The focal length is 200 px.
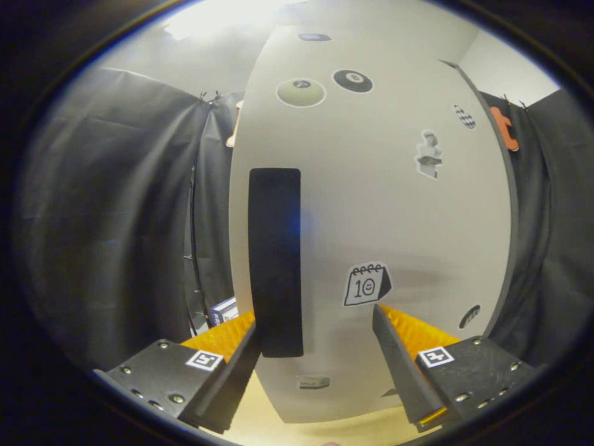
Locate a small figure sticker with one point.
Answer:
(429, 155)

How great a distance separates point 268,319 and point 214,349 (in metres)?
0.043

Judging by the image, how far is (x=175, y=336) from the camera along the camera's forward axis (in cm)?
68.8

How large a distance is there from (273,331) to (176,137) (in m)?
0.952

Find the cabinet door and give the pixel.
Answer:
[392,223]

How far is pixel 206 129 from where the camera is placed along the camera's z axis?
833mm

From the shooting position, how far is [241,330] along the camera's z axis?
0.107 meters

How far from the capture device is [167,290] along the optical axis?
2.266 feet

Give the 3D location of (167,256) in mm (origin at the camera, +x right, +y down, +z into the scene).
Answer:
(-539, 149, 707)

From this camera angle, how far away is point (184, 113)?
716mm

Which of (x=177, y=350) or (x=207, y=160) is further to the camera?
(x=207, y=160)

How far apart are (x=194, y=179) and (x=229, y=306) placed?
631 mm

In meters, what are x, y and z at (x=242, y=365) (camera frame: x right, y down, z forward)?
(-0.032, 0.084, 0.078)

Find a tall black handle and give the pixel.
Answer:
[274, 260]

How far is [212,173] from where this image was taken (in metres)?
0.810

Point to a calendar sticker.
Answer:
[366,284]

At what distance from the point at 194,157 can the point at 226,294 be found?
2.343 ft

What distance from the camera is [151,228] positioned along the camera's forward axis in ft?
2.144

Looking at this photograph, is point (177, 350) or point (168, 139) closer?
point (177, 350)

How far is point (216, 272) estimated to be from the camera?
798 millimetres

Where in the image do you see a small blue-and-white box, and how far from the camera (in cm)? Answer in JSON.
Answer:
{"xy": [223, 310], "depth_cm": 51.9}
